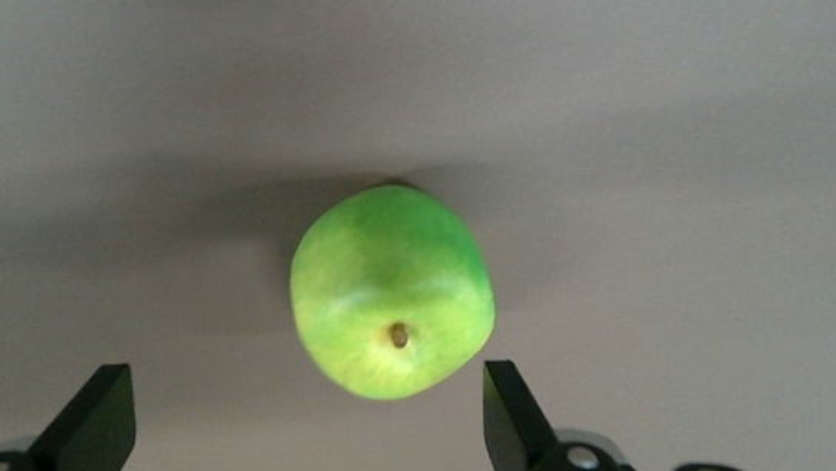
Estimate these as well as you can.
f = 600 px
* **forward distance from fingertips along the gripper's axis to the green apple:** 0.054 metres
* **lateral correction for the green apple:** right
